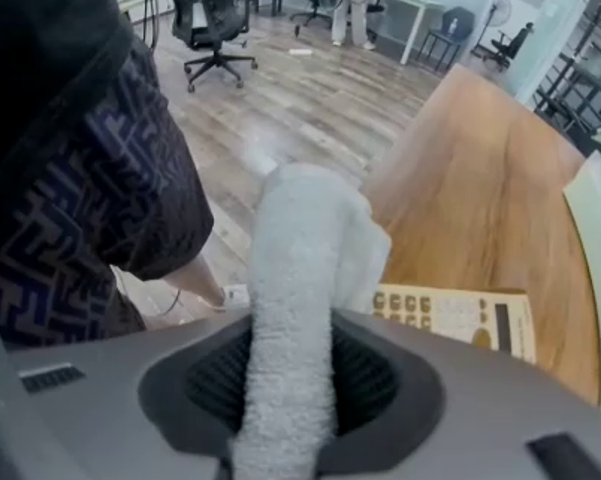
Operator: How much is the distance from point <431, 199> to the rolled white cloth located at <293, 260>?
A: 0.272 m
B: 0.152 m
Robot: B
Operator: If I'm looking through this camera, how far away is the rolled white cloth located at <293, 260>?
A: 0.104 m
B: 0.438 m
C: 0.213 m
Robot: A
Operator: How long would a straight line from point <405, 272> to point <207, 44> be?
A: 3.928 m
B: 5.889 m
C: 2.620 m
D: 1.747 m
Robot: D
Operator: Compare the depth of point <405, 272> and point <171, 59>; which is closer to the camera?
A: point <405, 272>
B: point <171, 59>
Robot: A
